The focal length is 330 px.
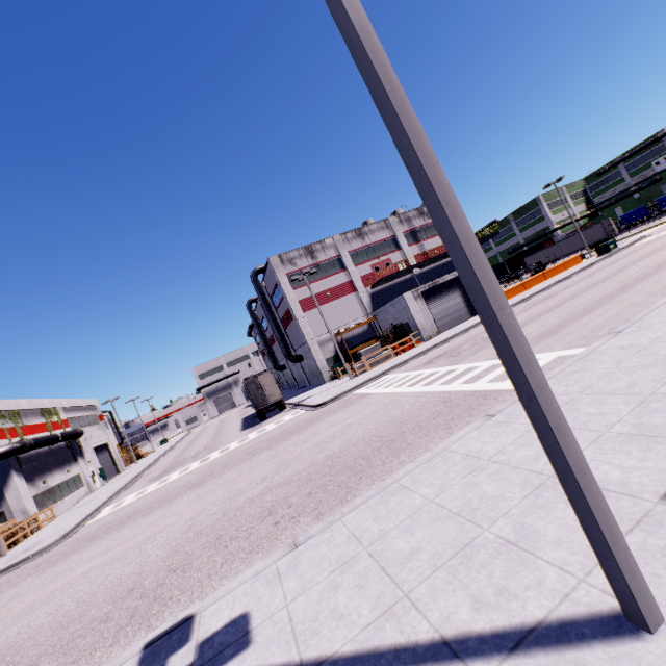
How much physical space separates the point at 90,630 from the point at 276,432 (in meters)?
14.0

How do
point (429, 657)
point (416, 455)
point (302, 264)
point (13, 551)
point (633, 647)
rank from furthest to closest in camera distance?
point (302, 264), point (13, 551), point (416, 455), point (429, 657), point (633, 647)

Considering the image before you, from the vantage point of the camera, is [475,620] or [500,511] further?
[500,511]

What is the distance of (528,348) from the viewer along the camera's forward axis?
8.60 feet

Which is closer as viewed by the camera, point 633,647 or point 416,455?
point 633,647

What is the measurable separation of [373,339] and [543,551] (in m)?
33.0

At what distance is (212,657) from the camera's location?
4.26 metres

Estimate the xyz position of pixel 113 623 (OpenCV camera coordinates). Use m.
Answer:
(-4.47, 5.93, 6.79)

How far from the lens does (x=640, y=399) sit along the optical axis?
559 centimetres

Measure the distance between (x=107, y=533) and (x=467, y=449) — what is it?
652 inches

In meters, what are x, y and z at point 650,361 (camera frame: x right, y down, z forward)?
(6.43, 0.58, 6.73)

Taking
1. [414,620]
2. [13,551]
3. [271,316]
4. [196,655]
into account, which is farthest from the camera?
[271,316]

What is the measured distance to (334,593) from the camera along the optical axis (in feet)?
14.4

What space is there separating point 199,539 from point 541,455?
8835 mm

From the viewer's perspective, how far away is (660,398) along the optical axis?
5355 millimetres

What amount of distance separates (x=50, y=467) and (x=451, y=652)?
40.4 m

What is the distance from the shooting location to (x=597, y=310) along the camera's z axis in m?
14.0

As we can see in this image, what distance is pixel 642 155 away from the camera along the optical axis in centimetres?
6894

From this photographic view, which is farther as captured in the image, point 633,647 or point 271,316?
point 271,316

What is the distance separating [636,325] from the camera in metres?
9.23

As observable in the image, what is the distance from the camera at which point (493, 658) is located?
9.18 feet

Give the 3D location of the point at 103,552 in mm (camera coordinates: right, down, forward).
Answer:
(-8436, 8053, 12242)

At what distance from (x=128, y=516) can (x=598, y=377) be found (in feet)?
65.2
